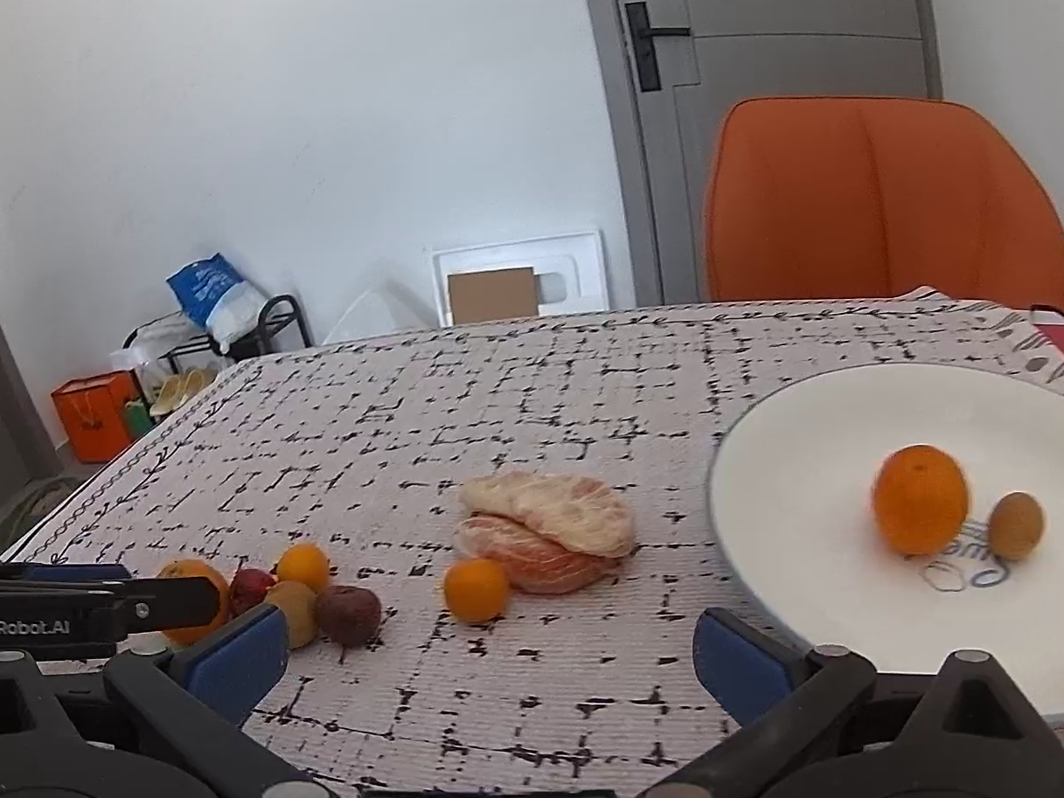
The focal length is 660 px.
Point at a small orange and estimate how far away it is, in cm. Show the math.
Location: (477, 586)
Edge pixels: (443, 591), (510, 591)
Size in pixels = 510 - 443 = 67 px
Actual size ≈ 2.5 cm
Depth = focal length × actual size / size in pixels = 660 × 2.5 / 67 = 24.6 cm
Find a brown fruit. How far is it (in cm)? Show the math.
Location: (346, 613)
Edge pixels: (348, 586), (348, 647)
Size in pixels = 647 - 586 = 61 px
Actual size ≈ 2.4 cm
Depth = focal length × actual size / size in pixels = 660 × 2.4 / 61 = 26.0 cm
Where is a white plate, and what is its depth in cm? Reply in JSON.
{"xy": [817, 558], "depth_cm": 22.2}
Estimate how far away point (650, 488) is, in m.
0.29
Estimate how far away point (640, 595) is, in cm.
23.7
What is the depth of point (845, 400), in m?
0.27
